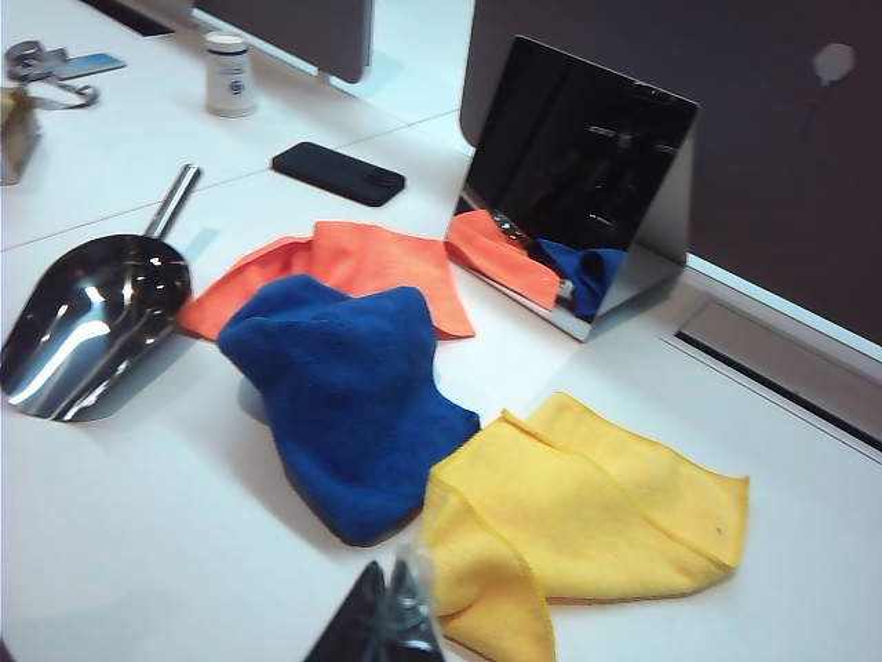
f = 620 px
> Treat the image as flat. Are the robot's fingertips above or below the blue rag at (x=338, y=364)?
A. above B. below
B.
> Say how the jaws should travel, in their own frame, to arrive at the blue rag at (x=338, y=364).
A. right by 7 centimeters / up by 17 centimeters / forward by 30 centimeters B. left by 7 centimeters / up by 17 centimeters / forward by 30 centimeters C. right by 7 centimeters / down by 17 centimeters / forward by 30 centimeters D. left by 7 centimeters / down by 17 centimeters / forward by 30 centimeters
D.
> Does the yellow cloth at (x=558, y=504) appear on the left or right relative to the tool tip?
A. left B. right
B.
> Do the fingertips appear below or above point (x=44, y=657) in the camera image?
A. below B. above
B.
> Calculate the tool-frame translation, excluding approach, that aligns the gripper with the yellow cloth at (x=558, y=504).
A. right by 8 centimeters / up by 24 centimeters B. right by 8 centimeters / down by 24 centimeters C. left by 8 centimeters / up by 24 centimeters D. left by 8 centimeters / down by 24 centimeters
B.
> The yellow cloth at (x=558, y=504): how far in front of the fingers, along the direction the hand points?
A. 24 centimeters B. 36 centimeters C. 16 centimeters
A.
